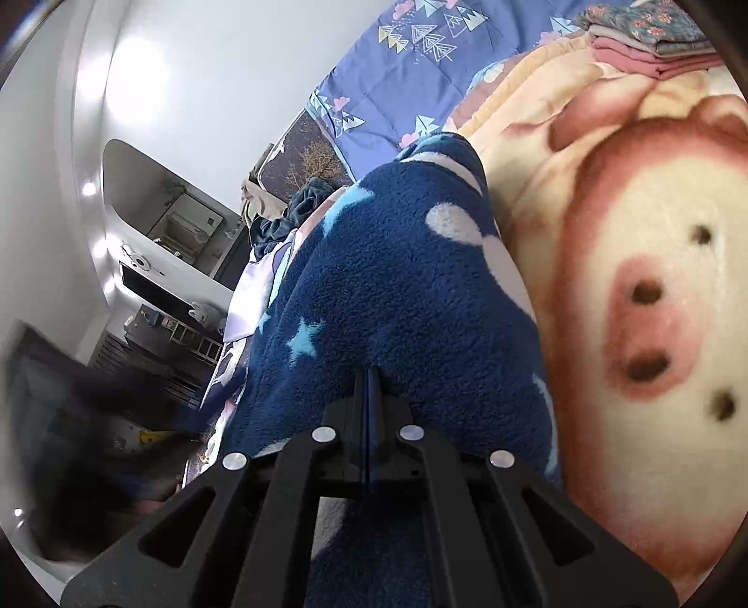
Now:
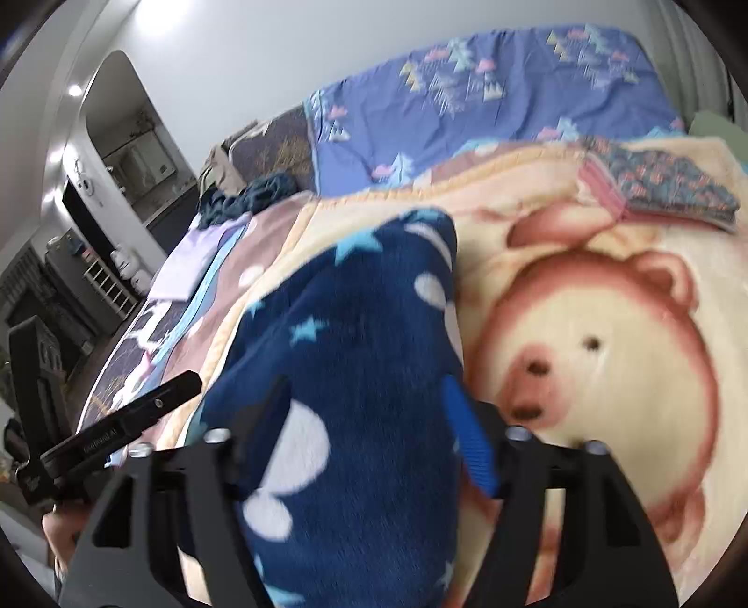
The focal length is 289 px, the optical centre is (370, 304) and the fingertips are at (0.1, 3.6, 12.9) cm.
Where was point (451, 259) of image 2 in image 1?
[476, 180]
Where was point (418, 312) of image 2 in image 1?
[440, 255]
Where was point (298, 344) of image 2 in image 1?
[298, 365]
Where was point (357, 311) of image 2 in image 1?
[353, 285]
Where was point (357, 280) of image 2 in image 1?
[348, 244]
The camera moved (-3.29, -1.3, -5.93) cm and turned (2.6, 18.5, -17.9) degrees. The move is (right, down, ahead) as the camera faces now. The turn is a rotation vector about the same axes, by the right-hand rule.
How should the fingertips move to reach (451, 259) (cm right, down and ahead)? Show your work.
Same point in image 1: (476, 180)
Lens distortion: too large to triangulate
Depth by eye ≈ 23.3 cm
Right of the camera ≈ 6.8 cm
Down from the camera ≈ -3.7 cm
Offset = (right, down, depth) - fingertips = (6.8, -3.7, 23.3) - (0.1, 3.6, 12.9) = (6.7, -7.3, 10.4) cm
Would the fingertips close on that exact spot? no
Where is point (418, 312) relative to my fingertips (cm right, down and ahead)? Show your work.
Same point in image 1: (440, 255)
Lens distortion: small
Without the rotation = (440, 255) rotated by (-2.6, -18.5, 17.9) degrees = (356, 278)
Parallax in x = 356 - 418 = -62 px
Pixels from centre = 356 - 370 = -14 px
Depth = (focal length × move right - pixels from centre × move ahead) / parallax = (289 × (-3.29) - (-14) × (-5.93)) / (-62) = (-950.81 - 83.02) / (-62) = -1033.83 / (-62) = 16.7 cm
Right of the camera = (x - centre x) × depth / focal length = (418 - 370) × 16.7 / 289 = 2.8 cm
Down from the camera = (y - centre y) × depth / focal length = (312 - 304) × 16.7 / 289 = 0.5 cm
Offset = (right, down, depth) - fingertips = (2.8, 0.5, 16.7) - (0.1, 3.6, 12.9) = (2.7, -3.1, 3.8) cm
Would the fingertips close on that exact spot? no
